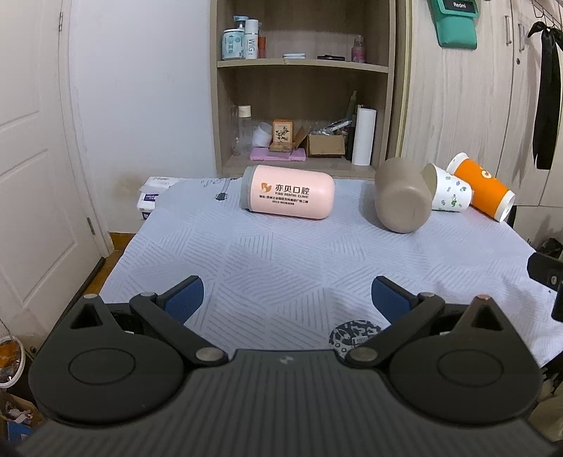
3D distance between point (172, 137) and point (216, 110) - 47.3 centimetres
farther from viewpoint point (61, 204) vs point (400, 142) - point (61, 204)
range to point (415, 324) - 7.1 centimetres
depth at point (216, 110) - 66.0 centimetres
